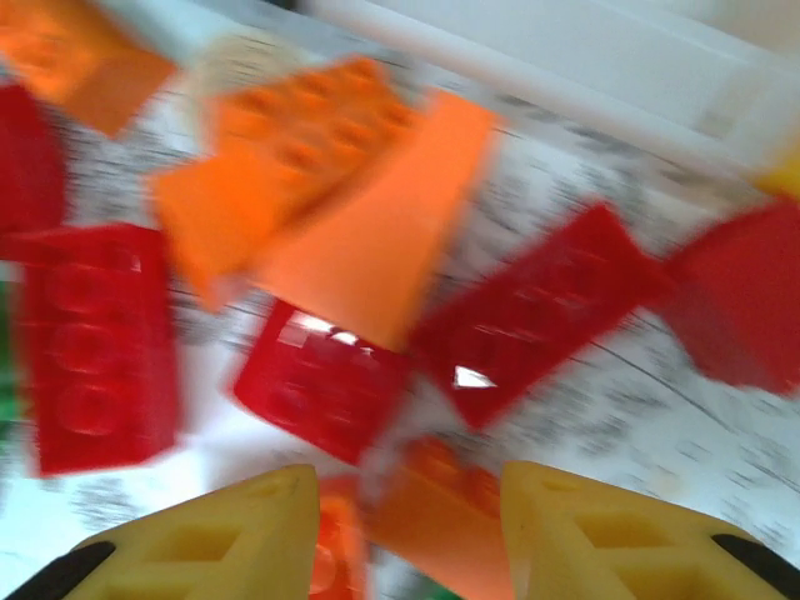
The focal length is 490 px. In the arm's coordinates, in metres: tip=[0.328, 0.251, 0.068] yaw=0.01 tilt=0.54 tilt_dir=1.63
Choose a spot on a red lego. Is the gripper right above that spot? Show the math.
Red lego: at (504, 334)
Spot straight below the gripper: (411, 457)
Gap right in the picture ≈ 0.024 m
Gap up in the picture ≈ 0.030 m
Picture right, in the arm's axes = (cos(yaw), sin(yaw)) = (cos(0.01), sin(0.01)) = (1.000, 0.010)
Picture up, in the arm's axes = (-sin(yaw), cos(yaw)) = (-0.010, 1.000)
Move = gap right * picture right + gap up * picture up = 0.024 * (1.000, 0.010) + 0.030 * (-0.010, 1.000) = (0.024, 0.030) m
New position = tip + move = (0.328, 0.251) + (0.024, 0.030) = (0.352, 0.281) m
Distance to move = sqrt(0.024^2 + 0.030^2) = 0.038 m
Lined up (within 0.02 m)? 0.038 >= 0.02, so no
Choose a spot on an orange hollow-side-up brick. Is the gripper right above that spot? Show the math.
Orange hollow-side-up brick: at (73, 56)
Spot straight below the gripper: (411, 457)
Gap right in the picture ≈ -0.086 m
Gap up in the picture ≈ 0.102 m
Picture right, in the arm's axes = (cos(yaw), sin(yaw)) = (cos(0.01), sin(0.01)) = (1.000, 0.010)
Picture up, in the arm's axes = (-sin(yaw), cos(yaw)) = (-0.010, 1.000)
Move = gap right * picture right + gap up * picture up = -0.086 * (1.000, 0.010) + 0.102 * (-0.010, 1.000) = (-0.087, 0.101) m
New position = tip + move = (0.328, 0.251) + (-0.087, 0.101) = (0.241, 0.352) m
Distance to move = sqrt((-0.087)^2 + 0.101^2) = 0.133 m
Lined up (within 0.02 m)? 0.133 >= 0.02, so no
